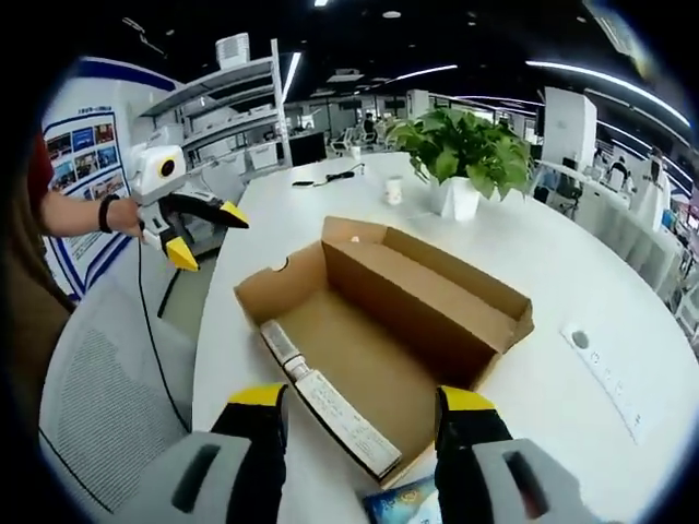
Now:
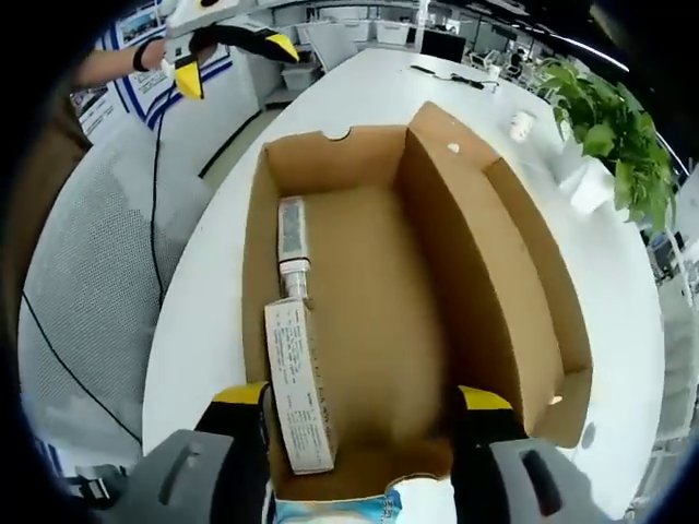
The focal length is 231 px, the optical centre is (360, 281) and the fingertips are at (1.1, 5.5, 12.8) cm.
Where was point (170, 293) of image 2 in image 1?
[194, 413]
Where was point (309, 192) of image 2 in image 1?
[277, 314]
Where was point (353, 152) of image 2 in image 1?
[295, 274]
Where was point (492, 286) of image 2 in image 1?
[431, 308]
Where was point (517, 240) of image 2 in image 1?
[428, 273]
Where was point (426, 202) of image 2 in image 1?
[357, 283]
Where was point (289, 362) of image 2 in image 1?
[330, 405]
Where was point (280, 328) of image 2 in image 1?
[312, 389]
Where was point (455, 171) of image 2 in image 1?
[367, 255]
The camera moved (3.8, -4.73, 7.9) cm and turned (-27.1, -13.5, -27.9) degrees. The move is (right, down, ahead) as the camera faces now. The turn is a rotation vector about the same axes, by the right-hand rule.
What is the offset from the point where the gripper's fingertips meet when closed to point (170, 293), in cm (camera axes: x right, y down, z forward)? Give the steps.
In image 1: (194, 413)
Lens distortion: too large to triangulate
Depth by eye ≈ 21.5 cm
Right of the camera ≈ -23.6 cm
Down from the camera ≈ 1.4 cm
From the fingertips = (right, down, depth) - fingertips = (-23.6, 1.4, 21.5) - (1.1, 5.5, 12.8) = (-24.7, -4.1, 8.7) cm
Is that point where the fingertips would close? no
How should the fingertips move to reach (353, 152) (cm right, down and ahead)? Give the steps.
In image 1: (295, 274)
Lens distortion: noticeable, but triangulation still works here
Corrected for the turn = (295, 274) rotated by (27.1, 13.5, 27.9) degrees = (385, 139)
Disparity in x = 385 - 353 = 32 px
Pixels from centre = 385 - 360 = 25 px
Depth = (focal length × move right - pixels from centre × move ahead) / disparity = (231 × 3.8 - 25 × 7.9) / 32 = (877.8 - 197.5) / 32 = 680.3 / 32 = 21.3 cm
Right of the camera ≈ -0.8 cm
Down from the camera ≈ -13.5 cm
From the fingertips = (right, down, depth) - fingertips = (-0.8, -13.5, 21.3) - (1.1, 5.5, 12.8) = (-1.9, -19.0, 8.5) cm
Is that point where the fingertips would close? no
